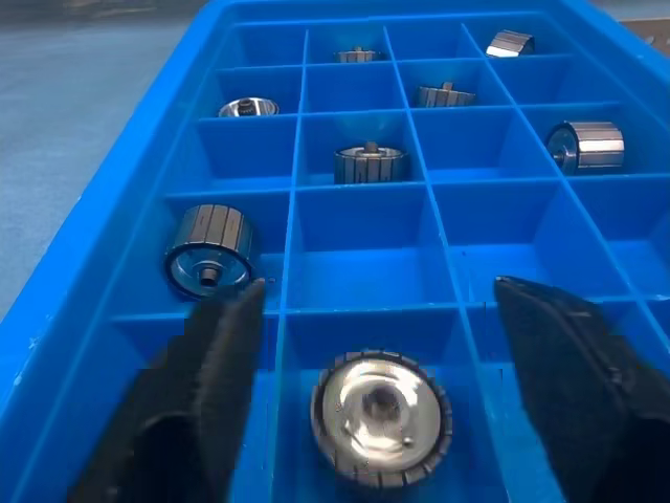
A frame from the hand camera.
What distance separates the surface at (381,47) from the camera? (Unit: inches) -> The camera is 10.8 inches from the surface at (381,47).
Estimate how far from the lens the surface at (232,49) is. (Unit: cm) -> I'd estimate 25.9 centimetres.
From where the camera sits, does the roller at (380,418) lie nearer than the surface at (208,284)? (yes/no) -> yes
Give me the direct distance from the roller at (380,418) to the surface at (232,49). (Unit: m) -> I get 0.241 metres.
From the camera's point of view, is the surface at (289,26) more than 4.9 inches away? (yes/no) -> yes
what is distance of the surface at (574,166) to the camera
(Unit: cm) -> Depth: 18.5 centimetres.
